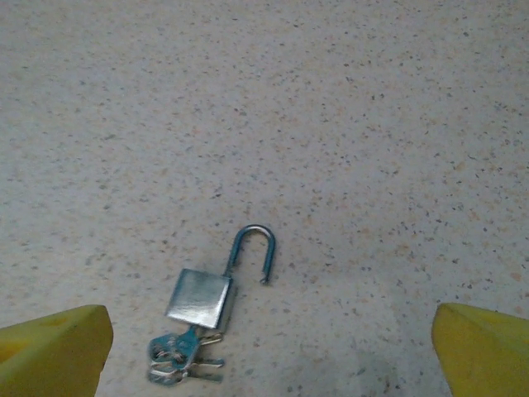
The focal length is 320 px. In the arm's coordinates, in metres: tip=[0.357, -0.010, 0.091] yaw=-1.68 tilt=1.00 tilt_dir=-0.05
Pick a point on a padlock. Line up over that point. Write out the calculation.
Padlock: at (199, 298)
Where the gripper would land: (285, 351)
Error right in the image ≈ -0.041 m
Error up in the image ≈ 0.024 m
Image right, in the arm's axes = (cos(yaw), sin(yaw)) = (cos(-1.68), sin(-1.68)) = (-0.109, -0.994)
Image up, in the arm's axes = (-sin(yaw), cos(yaw)) = (0.994, -0.109)
Move = error right × image right + error up × image up = -0.041 × (-0.109, -0.994) + 0.024 × (0.994, -0.109) = (0.028, 0.038) m
New position = tip + move = (0.357, -0.010) + (0.028, 0.038) = (0.385, 0.028) m
Distance to move = √(0.028² + 0.038²) = 0.047 m
Lined up to begin with (within 0.02 m)? 0.047 ≥ 0.02, so no
